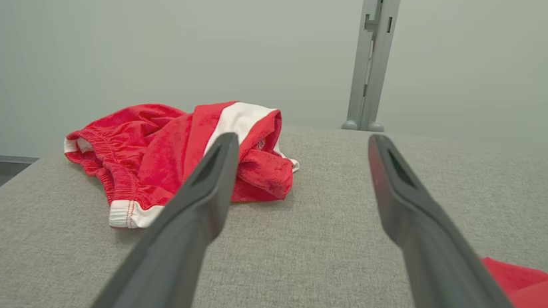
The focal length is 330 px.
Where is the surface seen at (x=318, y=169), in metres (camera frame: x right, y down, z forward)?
(0.052, 0.018, 0.381)

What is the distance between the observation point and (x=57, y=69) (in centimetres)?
80.6

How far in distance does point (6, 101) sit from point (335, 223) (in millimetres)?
956

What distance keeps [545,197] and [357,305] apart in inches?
10.73

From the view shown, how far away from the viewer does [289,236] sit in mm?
293

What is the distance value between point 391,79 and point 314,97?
191mm

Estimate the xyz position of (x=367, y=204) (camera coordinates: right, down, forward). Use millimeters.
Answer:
(94, 51, 329)

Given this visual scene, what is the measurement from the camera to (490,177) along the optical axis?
1.246 feet

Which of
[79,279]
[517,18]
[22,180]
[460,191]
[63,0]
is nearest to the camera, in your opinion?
[79,279]

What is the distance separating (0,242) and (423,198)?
0.355 metres

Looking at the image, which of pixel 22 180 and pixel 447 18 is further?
pixel 447 18

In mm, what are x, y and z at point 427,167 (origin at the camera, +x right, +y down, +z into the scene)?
(189, 17, 393)

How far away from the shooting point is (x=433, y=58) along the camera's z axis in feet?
2.387

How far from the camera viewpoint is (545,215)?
32.0 cm

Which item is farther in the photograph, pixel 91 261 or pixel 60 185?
pixel 60 185

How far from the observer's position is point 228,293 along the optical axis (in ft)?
0.814

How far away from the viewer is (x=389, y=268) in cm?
26.5

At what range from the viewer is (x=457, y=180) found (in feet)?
1.217

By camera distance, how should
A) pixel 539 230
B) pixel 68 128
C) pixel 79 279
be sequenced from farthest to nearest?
pixel 68 128
pixel 539 230
pixel 79 279

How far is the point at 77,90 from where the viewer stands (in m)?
0.830

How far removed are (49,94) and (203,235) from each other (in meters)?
0.957

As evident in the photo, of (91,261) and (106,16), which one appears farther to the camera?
(106,16)

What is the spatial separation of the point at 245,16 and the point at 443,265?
2.428 feet
